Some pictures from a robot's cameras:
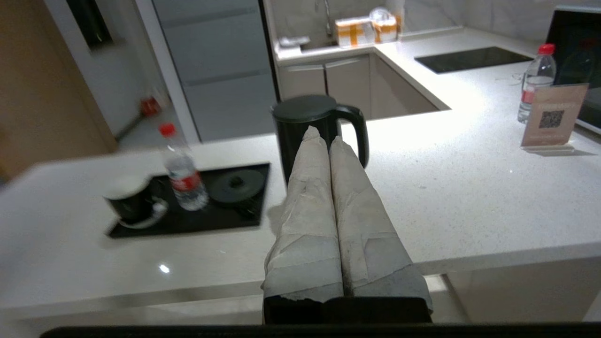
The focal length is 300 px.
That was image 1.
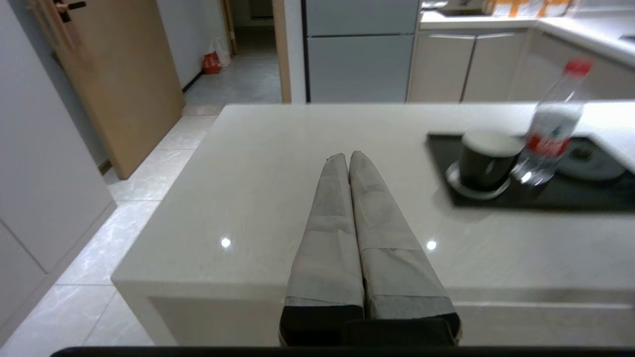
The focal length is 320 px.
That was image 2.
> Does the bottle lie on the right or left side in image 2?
Right
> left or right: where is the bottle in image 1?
Left
